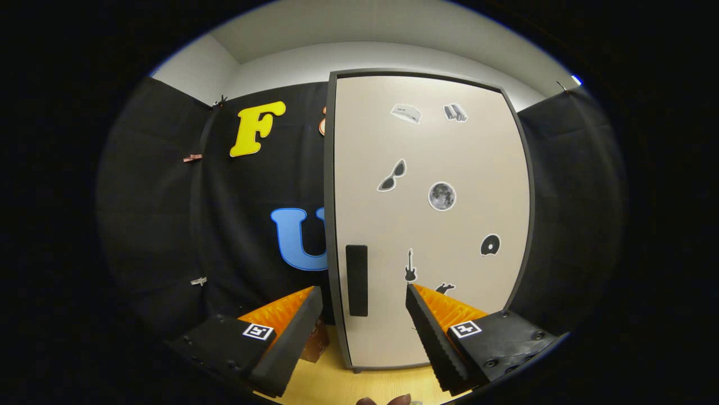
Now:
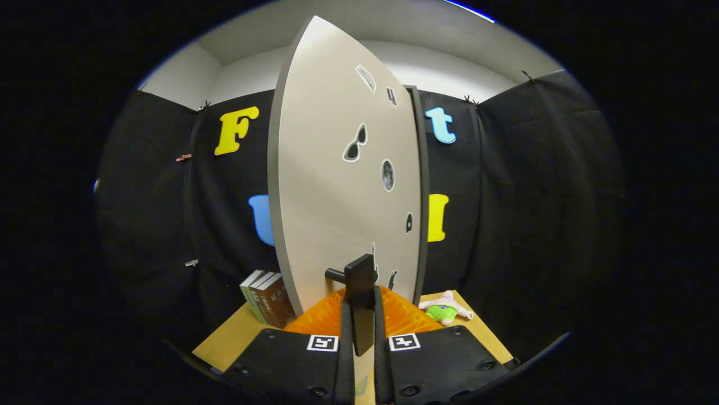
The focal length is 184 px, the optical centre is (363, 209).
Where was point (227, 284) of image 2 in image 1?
[241, 305]
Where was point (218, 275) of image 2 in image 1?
[231, 296]
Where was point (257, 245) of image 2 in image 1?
[279, 266]
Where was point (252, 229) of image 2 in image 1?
[274, 247]
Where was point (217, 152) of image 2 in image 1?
[233, 153]
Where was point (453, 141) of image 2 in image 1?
hidden
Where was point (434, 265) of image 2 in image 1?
hidden
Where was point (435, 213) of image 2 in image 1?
hidden
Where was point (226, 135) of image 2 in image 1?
[244, 134]
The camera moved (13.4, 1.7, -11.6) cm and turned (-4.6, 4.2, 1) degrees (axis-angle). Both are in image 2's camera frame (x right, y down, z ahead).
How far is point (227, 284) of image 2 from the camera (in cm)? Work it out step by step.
In image 1: (241, 305)
Lens distortion: too large to triangulate
Estimated depth ~ 79.5 cm
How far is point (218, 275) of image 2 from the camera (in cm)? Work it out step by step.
In image 1: (231, 296)
Lens distortion: too large to triangulate
Estimated depth ~ 77.8 cm
